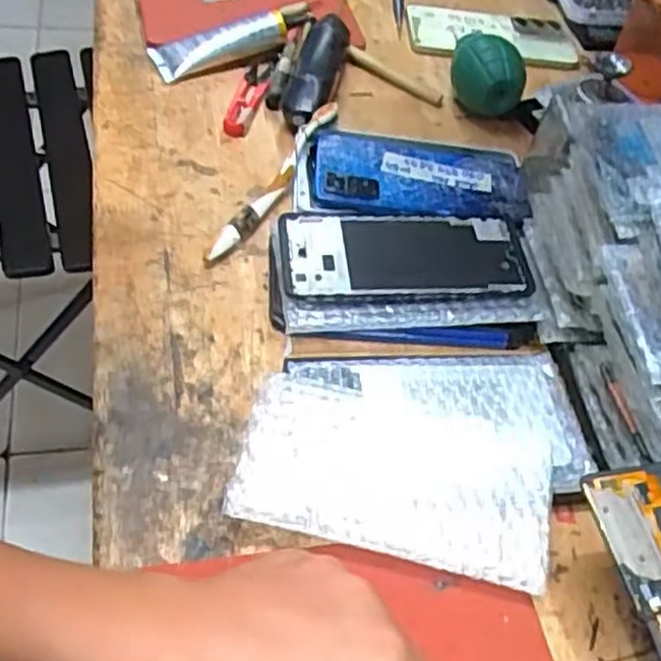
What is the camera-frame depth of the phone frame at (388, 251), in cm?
51.8
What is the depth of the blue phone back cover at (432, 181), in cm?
59.1
